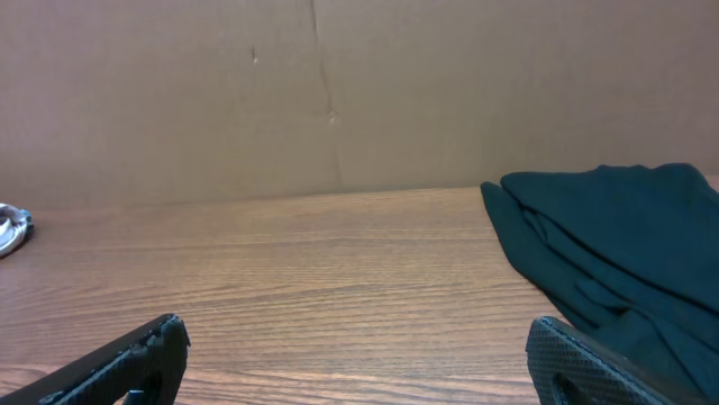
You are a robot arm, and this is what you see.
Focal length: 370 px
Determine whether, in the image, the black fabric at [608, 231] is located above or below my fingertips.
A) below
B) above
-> B) above
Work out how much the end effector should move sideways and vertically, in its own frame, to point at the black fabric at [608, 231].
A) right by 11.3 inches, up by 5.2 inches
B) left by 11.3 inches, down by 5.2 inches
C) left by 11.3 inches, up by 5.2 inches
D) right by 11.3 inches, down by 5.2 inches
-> D) right by 11.3 inches, down by 5.2 inches
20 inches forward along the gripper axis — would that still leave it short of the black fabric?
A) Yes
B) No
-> B) No
